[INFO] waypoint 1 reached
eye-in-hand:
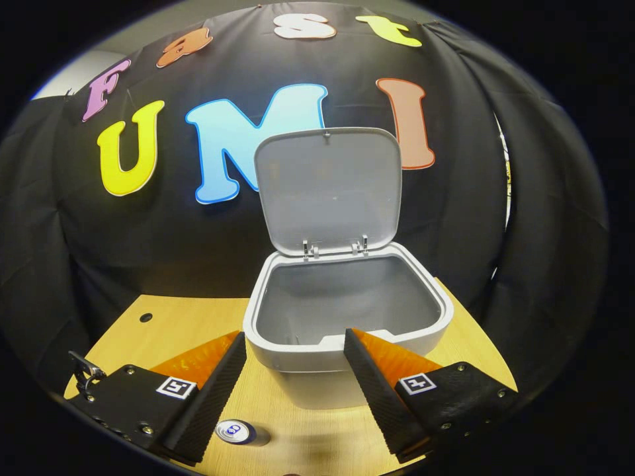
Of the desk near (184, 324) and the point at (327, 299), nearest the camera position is the point at (327, 299).
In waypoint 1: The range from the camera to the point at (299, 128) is 15 inches.
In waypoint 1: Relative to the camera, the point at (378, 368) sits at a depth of 3 inches.
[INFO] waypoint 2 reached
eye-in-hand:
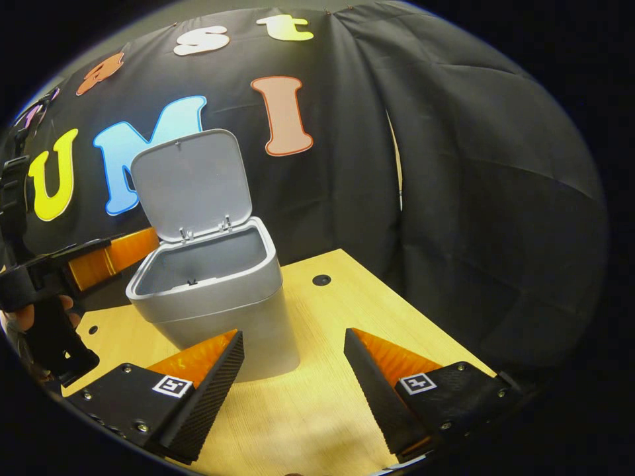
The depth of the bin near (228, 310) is 8 inches.
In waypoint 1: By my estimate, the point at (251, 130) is 15 inches from the camera.
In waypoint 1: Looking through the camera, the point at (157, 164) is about 15 inches away.
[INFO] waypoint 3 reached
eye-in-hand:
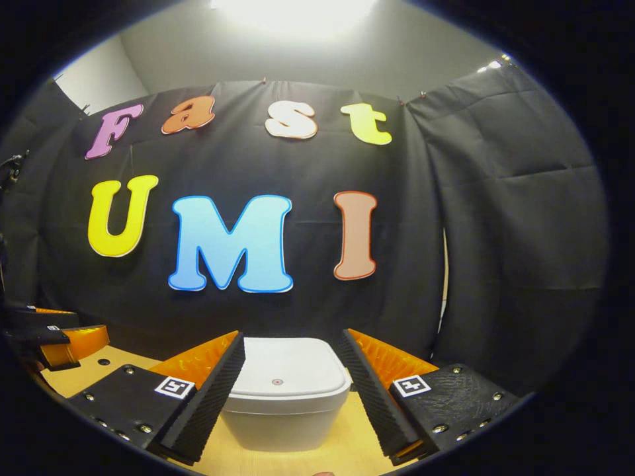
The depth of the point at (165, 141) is 20 inches.
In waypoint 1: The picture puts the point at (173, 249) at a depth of 18 inches.
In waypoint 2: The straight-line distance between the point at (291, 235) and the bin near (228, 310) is 17 inches.
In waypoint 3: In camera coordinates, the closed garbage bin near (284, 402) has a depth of 7 inches.
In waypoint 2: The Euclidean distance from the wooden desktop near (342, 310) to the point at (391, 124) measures 23 inches.
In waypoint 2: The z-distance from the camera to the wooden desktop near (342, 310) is 18 inches.
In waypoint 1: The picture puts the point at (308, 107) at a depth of 15 inches.
